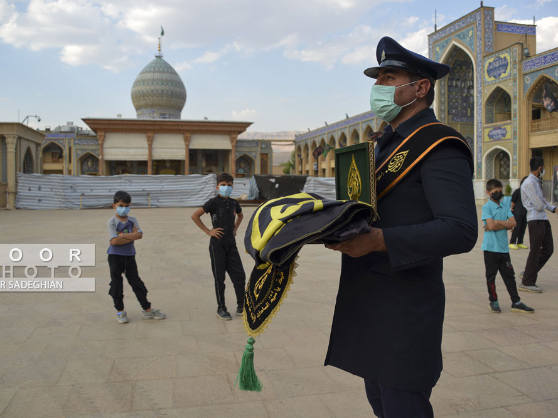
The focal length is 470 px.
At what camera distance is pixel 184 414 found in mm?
2554

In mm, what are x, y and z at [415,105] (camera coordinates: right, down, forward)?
(483, -365, 1658)

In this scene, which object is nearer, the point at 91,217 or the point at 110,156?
the point at 91,217

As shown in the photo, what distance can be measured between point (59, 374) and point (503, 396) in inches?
109

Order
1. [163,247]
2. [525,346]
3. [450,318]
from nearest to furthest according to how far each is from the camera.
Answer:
[525,346], [450,318], [163,247]

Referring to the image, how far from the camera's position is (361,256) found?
4.68 ft

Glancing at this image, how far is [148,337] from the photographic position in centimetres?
388

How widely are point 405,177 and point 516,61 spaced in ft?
73.3

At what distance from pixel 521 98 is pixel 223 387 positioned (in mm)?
21400

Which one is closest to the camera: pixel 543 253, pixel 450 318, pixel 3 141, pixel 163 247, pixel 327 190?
pixel 450 318

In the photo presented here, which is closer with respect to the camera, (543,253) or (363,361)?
(363,361)

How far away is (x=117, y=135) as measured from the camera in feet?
105

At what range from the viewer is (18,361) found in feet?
10.9

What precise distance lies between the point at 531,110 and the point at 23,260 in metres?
20.7

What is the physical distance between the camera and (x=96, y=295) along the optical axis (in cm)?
526

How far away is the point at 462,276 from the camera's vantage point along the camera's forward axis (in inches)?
244

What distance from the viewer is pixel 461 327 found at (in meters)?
4.01

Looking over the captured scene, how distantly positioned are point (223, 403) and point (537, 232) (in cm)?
426

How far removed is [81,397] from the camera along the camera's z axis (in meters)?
2.77

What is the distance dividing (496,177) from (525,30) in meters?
7.42

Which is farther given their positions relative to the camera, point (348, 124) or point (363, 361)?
point (348, 124)

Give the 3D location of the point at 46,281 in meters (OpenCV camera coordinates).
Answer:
(-2.89, 0.91, 5.85)

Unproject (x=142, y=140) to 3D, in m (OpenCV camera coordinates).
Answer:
(-9.26, -4.63, 31.86)
